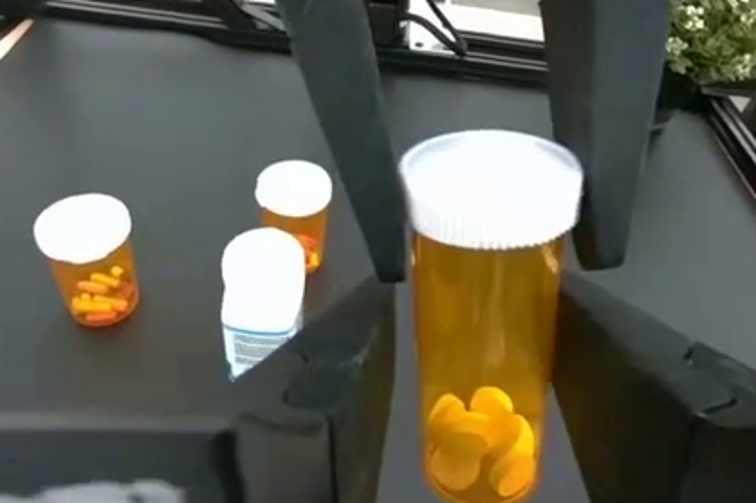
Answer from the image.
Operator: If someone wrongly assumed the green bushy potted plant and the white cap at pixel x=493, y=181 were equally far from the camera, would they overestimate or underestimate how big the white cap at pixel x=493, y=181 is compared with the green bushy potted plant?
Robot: overestimate
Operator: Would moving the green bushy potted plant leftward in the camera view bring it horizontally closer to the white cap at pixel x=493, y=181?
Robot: yes
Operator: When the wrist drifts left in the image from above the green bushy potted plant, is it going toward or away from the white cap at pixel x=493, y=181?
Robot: toward
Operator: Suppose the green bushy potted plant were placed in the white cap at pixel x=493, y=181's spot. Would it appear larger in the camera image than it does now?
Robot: yes
